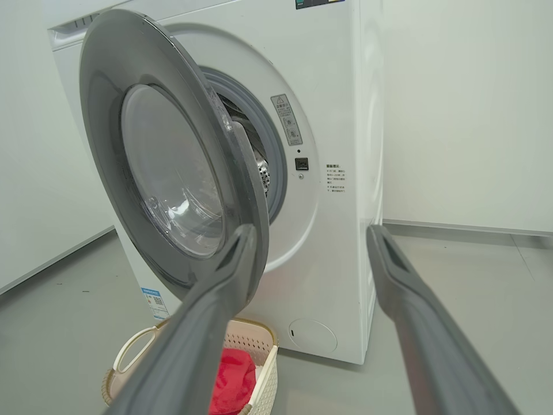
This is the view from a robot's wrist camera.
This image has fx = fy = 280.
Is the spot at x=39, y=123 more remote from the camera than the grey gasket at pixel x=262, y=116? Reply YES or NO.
YES.
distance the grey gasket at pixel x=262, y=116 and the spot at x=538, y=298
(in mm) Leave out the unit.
855
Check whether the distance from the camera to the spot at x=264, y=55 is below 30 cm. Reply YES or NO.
NO.
